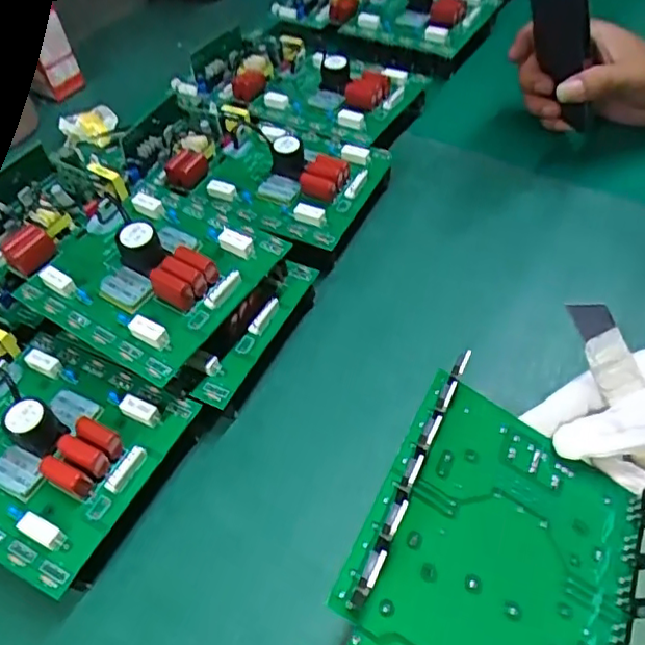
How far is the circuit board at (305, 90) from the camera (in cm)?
58.5
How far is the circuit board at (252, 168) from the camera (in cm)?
51.9
